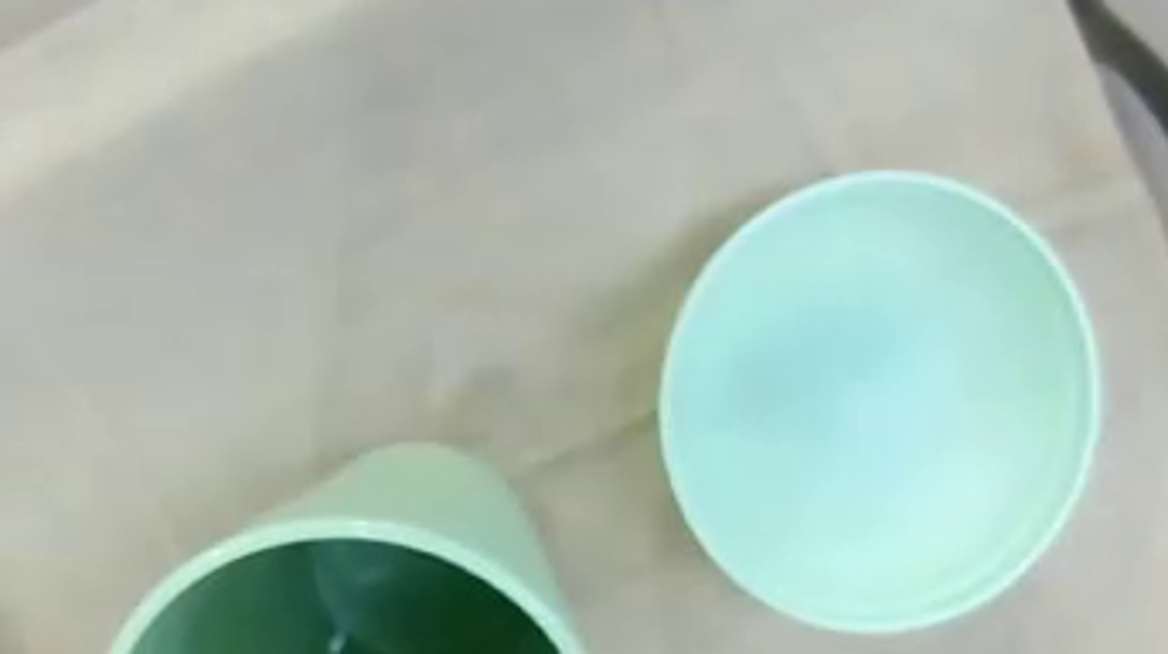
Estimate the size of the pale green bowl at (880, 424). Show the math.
True size ≈ 11.4 cm
Edge pixels: (880, 175), (880, 631)
Size in pixels = 631 − 175 = 456 px
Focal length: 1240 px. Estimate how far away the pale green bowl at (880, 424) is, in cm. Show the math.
Distance = focal length × true size ÷ size in pixels = 1240 × 11.4 ÷ 456 = 31.0 cm
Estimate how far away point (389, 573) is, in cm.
35.0
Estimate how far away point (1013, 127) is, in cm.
32.1
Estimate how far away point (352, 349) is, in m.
0.345
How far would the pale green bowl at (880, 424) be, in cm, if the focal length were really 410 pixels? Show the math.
Distance = focal length × true size ÷ size in pixels = 410 × 11.4 ÷ 456 = 10.2 cm
